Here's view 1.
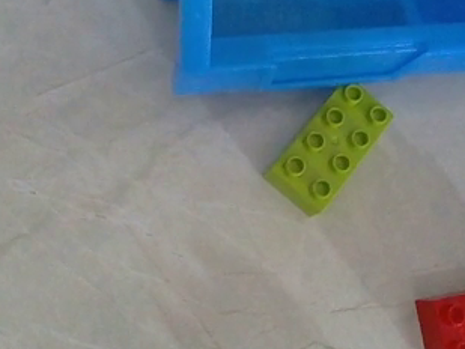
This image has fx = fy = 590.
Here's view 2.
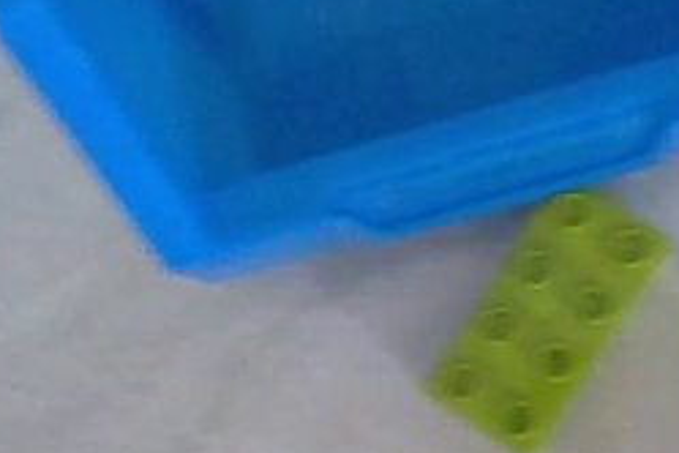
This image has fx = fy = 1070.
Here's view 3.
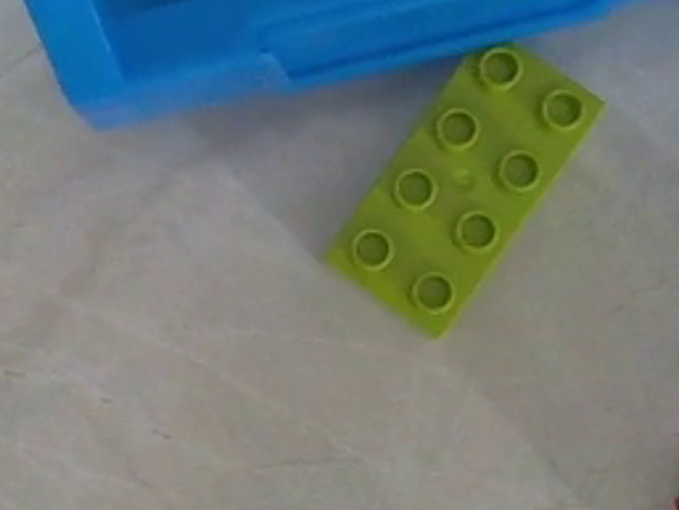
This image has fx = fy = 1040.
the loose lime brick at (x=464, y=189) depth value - 0.226 m.
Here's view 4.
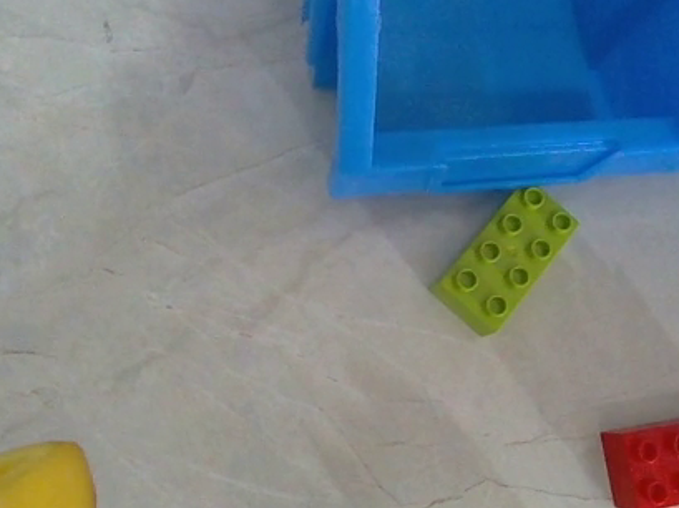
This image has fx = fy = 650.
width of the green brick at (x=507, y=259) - 0.031 m.
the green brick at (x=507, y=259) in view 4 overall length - 0.066 m.
